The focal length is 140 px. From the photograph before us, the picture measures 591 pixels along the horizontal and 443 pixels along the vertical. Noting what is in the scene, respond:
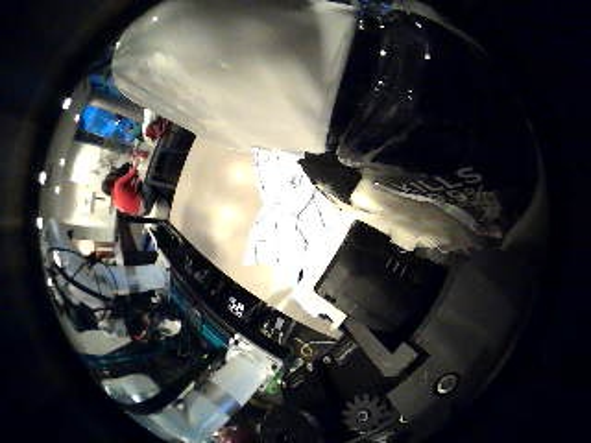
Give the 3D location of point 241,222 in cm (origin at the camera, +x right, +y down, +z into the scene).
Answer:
(-13.9, 1.0, 34.9)

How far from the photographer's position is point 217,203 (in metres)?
0.388

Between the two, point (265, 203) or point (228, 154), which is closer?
point (265, 203)

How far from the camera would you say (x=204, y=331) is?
0.310 meters

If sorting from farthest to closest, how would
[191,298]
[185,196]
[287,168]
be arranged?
[185,196] → [191,298] → [287,168]

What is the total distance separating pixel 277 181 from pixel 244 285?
0.271m

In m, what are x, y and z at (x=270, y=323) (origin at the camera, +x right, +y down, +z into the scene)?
(-0.132, 0.581, 0.648)

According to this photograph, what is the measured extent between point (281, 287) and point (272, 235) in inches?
4.79

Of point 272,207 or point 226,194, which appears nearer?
point 272,207

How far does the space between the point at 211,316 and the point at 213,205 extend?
328 millimetres

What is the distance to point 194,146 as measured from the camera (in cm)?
49.1

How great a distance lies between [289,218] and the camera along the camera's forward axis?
26.9 centimetres

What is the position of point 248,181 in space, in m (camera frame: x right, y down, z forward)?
(-0.123, -0.098, 0.356)

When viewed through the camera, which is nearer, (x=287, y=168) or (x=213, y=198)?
(x=287, y=168)

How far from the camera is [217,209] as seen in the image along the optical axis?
386 mm

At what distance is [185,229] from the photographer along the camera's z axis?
43.8 centimetres

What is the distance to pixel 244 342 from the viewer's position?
24.9cm

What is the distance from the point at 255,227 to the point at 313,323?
0.252 meters

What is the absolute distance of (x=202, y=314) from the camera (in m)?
0.314

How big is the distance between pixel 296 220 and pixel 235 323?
1.041 ft

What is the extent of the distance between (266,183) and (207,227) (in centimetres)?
25.9

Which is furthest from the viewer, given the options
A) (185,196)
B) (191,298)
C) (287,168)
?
(185,196)

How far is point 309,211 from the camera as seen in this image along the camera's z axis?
10.27 inches
